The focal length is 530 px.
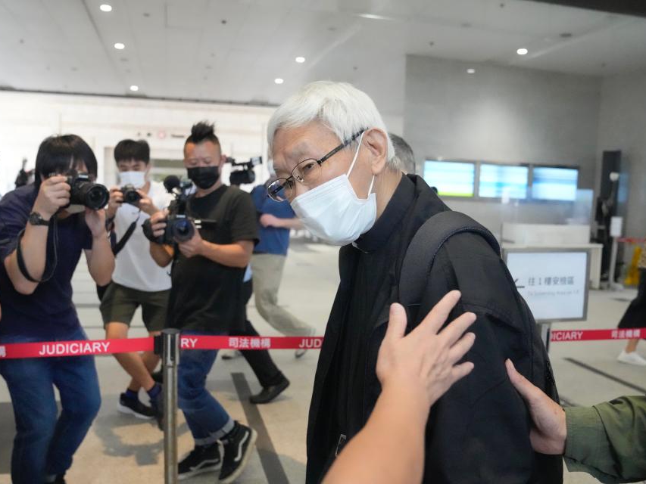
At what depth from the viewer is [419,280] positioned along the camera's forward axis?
33.8 inches

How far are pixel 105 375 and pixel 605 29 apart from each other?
698cm

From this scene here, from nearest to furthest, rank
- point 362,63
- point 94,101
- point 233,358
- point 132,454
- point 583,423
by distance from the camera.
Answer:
point 583,423, point 132,454, point 233,358, point 362,63, point 94,101

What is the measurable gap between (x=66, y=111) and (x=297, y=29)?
5628 mm

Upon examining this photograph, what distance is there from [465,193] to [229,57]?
404 centimetres

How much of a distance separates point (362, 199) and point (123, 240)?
2343mm

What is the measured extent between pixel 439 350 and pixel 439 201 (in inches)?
18.6

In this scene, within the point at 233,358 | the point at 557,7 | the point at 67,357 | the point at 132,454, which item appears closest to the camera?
the point at 67,357

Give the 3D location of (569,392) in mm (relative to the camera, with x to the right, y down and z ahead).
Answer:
(1819, 1108, 3902)

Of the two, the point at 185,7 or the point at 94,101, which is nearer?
the point at 185,7

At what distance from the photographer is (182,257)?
256cm

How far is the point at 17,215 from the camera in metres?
2.02

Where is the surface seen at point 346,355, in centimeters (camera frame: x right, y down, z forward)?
(5, 24, 114)

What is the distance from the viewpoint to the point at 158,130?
10009mm

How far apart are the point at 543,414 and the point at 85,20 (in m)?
6.91

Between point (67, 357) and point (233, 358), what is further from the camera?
point (233, 358)

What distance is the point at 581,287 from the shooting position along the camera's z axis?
3498 millimetres

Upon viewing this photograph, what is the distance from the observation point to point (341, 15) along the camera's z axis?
646 centimetres

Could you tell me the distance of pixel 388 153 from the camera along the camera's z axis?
117 centimetres

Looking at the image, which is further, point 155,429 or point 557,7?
point 557,7

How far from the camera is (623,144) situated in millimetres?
8254

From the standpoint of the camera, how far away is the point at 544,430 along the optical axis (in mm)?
1006

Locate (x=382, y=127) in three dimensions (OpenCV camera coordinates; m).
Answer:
(0.13, -0.25, 1.13)
